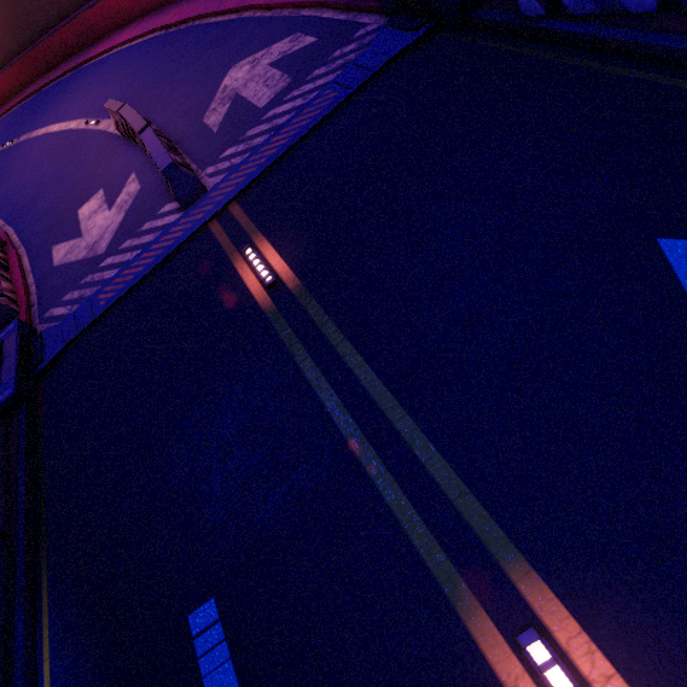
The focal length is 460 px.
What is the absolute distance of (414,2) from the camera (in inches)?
331

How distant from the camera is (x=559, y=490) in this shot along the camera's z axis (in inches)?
144

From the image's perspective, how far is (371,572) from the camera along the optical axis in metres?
3.86

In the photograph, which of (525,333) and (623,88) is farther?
(623,88)

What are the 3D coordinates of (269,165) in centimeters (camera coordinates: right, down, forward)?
(-138, -317, 843)

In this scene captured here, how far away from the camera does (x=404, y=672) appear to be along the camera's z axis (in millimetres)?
3353

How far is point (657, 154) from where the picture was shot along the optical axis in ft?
16.5

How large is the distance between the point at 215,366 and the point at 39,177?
1486 centimetres

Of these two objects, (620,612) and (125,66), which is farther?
(125,66)

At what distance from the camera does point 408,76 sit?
7.98 meters

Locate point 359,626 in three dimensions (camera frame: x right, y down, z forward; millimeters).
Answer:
(123, 2381, 3654)

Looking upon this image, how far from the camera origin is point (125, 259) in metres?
9.29

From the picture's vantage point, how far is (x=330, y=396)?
510 cm

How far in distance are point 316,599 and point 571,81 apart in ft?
21.7

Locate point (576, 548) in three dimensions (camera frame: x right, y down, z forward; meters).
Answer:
(1.69, 1.51, 3.39)

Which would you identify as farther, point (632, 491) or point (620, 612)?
point (632, 491)

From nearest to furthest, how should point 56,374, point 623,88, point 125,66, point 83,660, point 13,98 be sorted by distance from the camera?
point 83,660 → point 623,88 → point 56,374 → point 125,66 → point 13,98

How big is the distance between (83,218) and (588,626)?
1322cm

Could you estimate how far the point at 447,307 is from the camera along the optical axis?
5083 mm

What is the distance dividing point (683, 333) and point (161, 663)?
5.59m

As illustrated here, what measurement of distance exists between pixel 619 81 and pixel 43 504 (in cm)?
933

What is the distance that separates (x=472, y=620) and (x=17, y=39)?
35.2 meters

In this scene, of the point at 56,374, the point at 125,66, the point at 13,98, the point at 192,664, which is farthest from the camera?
the point at 13,98
